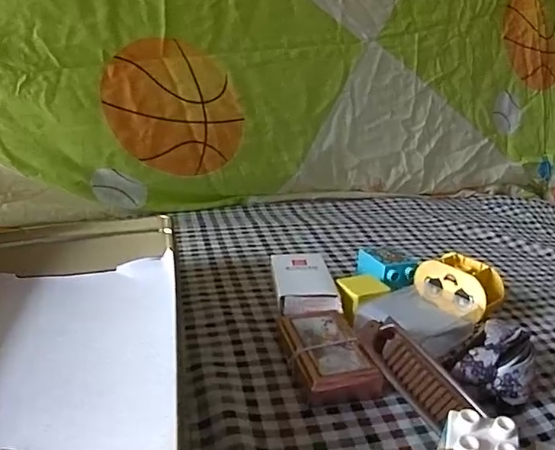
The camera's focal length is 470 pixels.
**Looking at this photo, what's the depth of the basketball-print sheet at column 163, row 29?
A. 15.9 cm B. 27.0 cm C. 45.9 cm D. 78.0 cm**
C

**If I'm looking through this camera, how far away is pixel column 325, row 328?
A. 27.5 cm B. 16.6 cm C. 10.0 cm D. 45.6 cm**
A

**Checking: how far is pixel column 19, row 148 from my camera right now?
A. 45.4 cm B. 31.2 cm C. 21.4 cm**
A

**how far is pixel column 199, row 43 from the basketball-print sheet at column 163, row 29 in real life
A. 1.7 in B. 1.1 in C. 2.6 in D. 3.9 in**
A

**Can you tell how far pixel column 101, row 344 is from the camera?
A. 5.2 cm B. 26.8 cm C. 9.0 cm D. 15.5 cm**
B

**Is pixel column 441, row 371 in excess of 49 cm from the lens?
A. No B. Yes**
A

